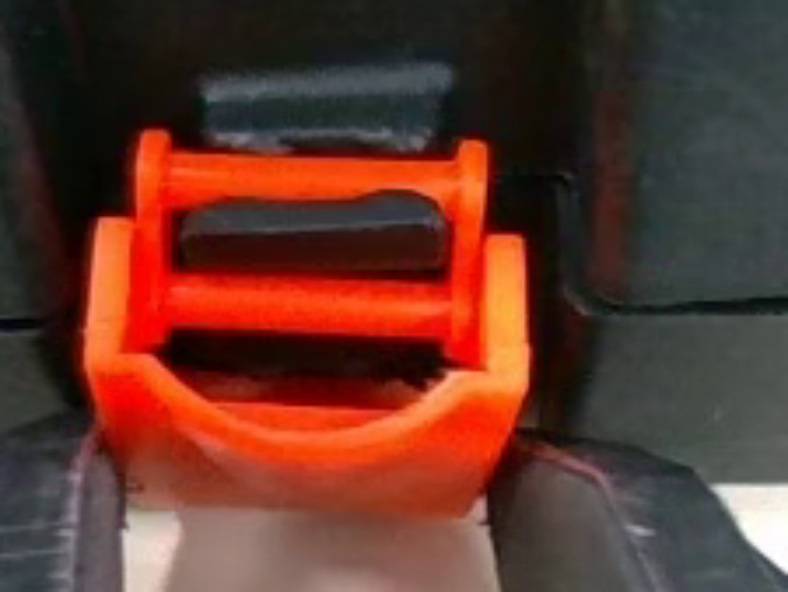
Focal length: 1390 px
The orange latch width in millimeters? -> ~27 millimeters
